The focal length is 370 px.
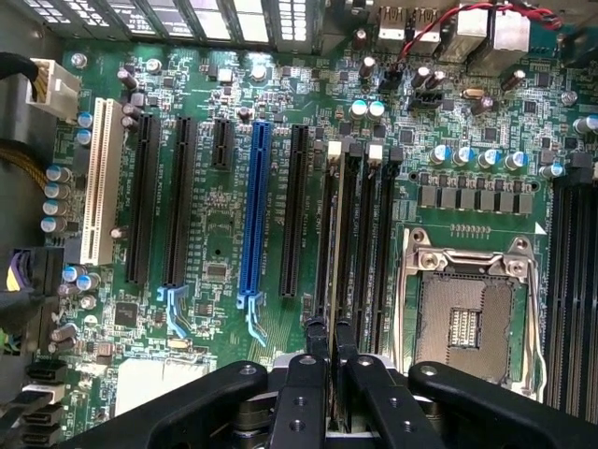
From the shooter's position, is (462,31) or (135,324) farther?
(135,324)

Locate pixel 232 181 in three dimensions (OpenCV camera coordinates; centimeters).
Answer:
(-3.6, -2.6, 20.2)

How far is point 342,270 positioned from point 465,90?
12.0cm

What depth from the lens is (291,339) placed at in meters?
0.199

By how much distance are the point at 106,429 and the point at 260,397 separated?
3.8 centimetres

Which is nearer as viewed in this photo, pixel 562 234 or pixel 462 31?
pixel 462 31

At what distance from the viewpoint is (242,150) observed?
202 mm

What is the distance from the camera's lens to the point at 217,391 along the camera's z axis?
91mm

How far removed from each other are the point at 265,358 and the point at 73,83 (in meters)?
0.181

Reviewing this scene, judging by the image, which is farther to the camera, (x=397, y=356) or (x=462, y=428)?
(x=397, y=356)

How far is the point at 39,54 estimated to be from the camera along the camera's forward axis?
0.195m

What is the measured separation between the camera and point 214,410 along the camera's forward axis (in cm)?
9.0

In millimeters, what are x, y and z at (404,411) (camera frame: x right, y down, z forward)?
(24, 41, 82)

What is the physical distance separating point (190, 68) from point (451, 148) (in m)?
0.151

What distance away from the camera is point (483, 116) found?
201 mm

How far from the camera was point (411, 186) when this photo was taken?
0.200 m

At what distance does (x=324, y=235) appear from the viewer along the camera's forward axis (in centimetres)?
19.8
